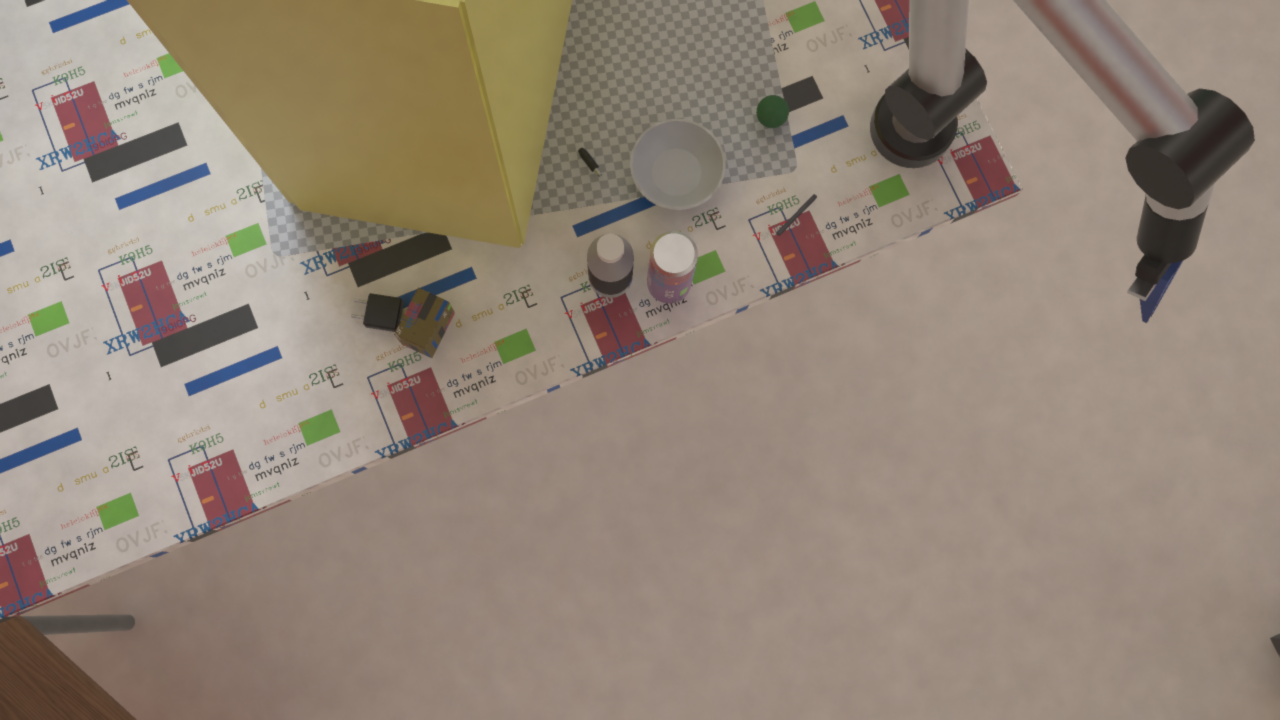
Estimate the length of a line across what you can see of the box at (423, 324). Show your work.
Real size ≈ 6.5 cm
Edge pixels: (412, 348), (437, 297)
Apparent size = √((437 − 412)² + (348 − 297)²) = 57 px
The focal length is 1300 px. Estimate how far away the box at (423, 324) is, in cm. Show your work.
Depth = focal length × real size / apparent size = 1300 × 6.5 / 57 = 148.2 cm
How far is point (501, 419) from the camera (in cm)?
231.2
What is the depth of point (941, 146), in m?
1.557
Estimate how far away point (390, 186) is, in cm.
139.9
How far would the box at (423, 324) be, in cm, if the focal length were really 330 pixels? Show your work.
Depth = focal length × real size / apparent size = 330 × 6.5 / 57 = 37.6 cm
